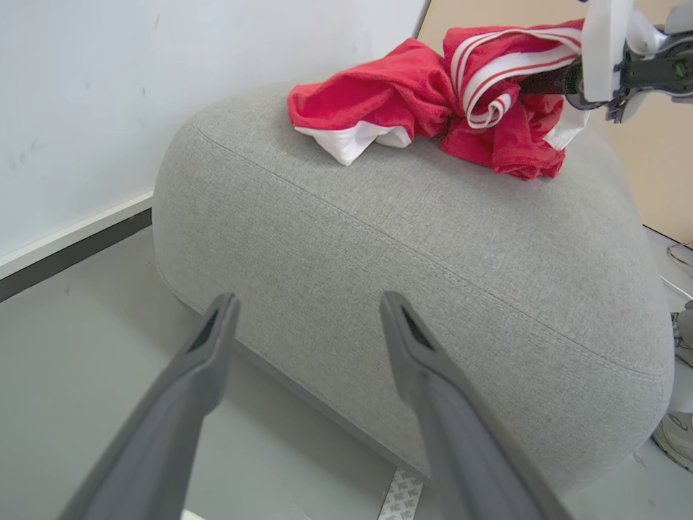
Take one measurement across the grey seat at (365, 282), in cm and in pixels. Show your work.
True size: about 54.0 cm
Edge pixels: (154, 255), (668, 322)
Size in the image = sqrt((668 - 154)^2 + (322 - 255)^2) = 518 px
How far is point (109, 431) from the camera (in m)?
0.436
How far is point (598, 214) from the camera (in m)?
0.353
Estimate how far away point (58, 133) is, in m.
0.471
